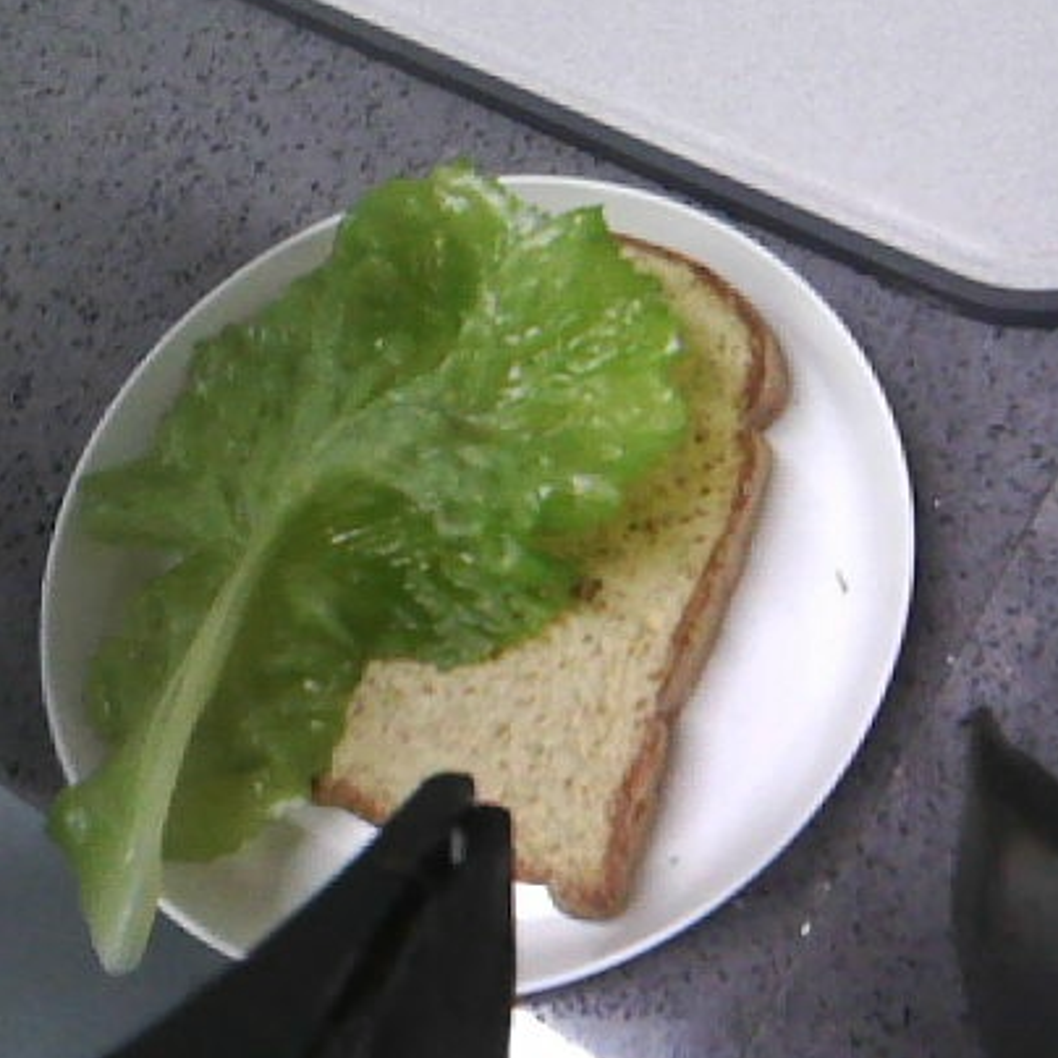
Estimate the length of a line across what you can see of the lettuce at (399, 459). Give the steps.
Physical span ~ 13.9 cm
Edges: (100, 726), (624, 260)
Span in the image = sqrt((624 - 100)**2 + (726 - 260)**2) = 701 px
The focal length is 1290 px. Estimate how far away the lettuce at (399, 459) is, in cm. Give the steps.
Distance from the camera = focal length * physical span / span in the image = 1290 * 13.9 / 701 = 25.6 cm
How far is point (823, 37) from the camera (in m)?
0.33
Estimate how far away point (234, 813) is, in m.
0.25
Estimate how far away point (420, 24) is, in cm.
34.6
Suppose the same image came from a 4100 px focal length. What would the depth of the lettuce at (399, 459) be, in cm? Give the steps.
Distance from the camera = focal length * physical span / span in the image = 4100 * 13.9 / 701 = 81.3 cm
